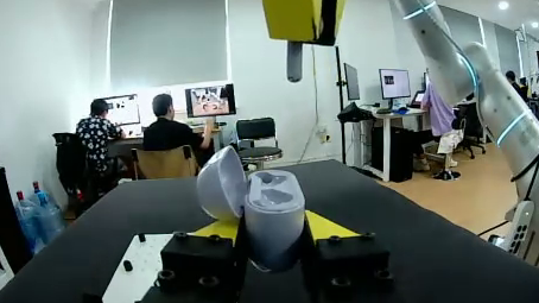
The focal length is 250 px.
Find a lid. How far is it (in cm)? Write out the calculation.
Location: (274, 188)
Opposite edges: (248, 191), (300, 191)
Apparent size = 300 - 248 = 52 px
Physical size ≈ 2.2 cm
Distance from the camera = focal length × physical size / apparent size = 250 × 2.2 / 52 = 10.6 cm
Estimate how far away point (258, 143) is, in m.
2.203
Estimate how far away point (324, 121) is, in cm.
310.7
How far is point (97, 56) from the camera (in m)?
2.559
